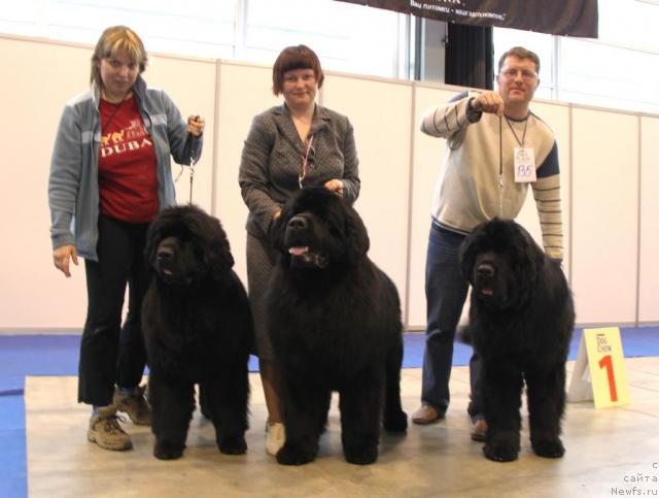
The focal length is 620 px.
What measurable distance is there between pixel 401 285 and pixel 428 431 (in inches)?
160

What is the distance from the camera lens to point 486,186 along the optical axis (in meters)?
3.23

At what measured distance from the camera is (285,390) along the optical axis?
8.79ft

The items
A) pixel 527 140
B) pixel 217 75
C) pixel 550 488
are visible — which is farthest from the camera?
pixel 217 75

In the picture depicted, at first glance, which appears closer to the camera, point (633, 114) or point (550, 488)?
point (550, 488)

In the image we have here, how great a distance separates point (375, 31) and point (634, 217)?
14.7 ft

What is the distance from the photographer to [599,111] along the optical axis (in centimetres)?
838

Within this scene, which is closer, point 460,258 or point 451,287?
point 460,258

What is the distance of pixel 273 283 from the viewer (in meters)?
2.63

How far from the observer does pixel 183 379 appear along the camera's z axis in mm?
2695

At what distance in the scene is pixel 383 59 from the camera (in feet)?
28.4

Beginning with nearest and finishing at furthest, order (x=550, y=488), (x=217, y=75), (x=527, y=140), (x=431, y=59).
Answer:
(x=550, y=488)
(x=527, y=140)
(x=217, y=75)
(x=431, y=59)

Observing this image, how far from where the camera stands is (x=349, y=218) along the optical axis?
2486 mm

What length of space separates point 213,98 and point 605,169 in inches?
212

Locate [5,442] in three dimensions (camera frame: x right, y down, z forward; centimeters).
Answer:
(-159, 95, 302)

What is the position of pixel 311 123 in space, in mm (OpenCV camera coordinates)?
(-89, -619, 3037)

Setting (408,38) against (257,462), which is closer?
(257,462)

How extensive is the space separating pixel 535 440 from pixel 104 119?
252 cm

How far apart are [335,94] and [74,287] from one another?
353cm

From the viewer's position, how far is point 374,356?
103 inches

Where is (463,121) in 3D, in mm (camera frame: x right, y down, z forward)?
(657, -624, 3012)

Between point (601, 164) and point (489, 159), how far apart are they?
5988mm

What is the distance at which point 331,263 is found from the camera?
2502mm
